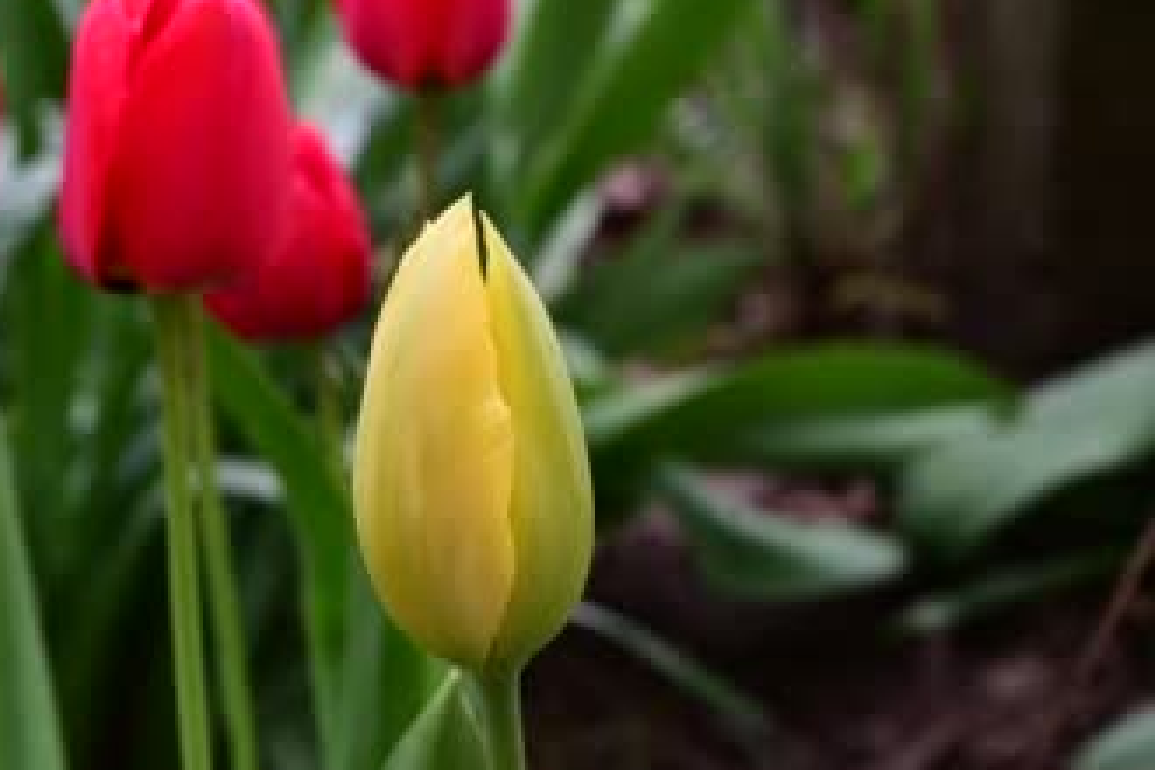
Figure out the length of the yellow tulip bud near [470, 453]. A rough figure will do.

around 7 centimeters

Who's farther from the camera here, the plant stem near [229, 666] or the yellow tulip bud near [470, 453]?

Probably the plant stem.

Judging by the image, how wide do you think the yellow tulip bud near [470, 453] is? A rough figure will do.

roughly 3 centimeters

